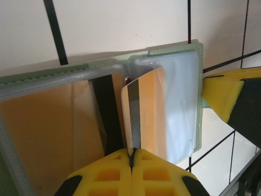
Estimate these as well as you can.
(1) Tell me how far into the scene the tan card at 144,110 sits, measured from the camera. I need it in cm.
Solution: 10.4 centimeters
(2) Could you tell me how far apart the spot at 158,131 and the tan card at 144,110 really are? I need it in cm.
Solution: 2.5 centimeters
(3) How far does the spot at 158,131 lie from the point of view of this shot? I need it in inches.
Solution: 4.7 inches
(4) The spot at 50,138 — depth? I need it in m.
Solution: 0.076 meters
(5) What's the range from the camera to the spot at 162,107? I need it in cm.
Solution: 11.8 centimeters
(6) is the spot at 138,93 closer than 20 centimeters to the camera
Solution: yes
